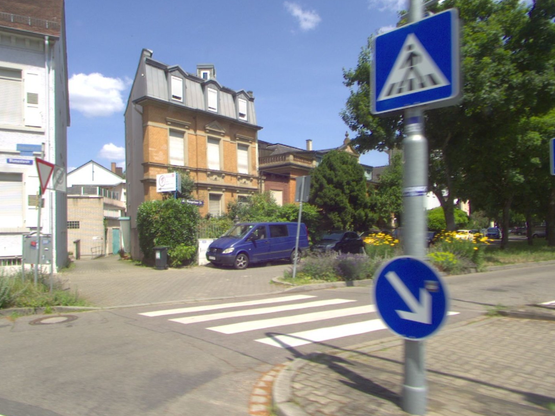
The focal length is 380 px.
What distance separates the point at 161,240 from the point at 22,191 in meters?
5.34

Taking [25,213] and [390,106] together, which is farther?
[25,213]

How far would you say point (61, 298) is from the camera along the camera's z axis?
7.33 m

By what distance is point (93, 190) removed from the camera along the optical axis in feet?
140

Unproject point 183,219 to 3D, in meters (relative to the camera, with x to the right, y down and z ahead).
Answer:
(-4.03, 0.46, 16.02)

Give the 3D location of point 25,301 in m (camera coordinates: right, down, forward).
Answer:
(-4.95, 1.77, 7.08)

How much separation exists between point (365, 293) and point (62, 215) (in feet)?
50.5

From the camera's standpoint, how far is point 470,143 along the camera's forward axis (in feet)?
55.1

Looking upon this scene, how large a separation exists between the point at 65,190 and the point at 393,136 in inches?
546

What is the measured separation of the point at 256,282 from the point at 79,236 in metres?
30.7

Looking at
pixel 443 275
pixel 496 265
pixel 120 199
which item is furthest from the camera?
pixel 120 199

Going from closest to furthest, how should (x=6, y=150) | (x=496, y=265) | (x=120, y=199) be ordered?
1. (x=6, y=150)
2. (x=496, y=265)
3. (x=120, y=199)

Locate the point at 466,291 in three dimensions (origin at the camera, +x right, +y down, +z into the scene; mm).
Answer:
(4729, 2025, 10065)

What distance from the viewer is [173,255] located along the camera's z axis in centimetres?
1555

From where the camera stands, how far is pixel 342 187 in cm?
2665

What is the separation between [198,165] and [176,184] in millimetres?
5217

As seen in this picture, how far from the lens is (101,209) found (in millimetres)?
36198

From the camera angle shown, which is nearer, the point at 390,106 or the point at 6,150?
the point at 390,106

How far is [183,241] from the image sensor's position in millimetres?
15934

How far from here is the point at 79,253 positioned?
33727mm

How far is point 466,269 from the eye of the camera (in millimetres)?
14410

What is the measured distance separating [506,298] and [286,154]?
20428 mm

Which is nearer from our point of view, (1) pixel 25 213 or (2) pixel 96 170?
(1) pixel 25 213
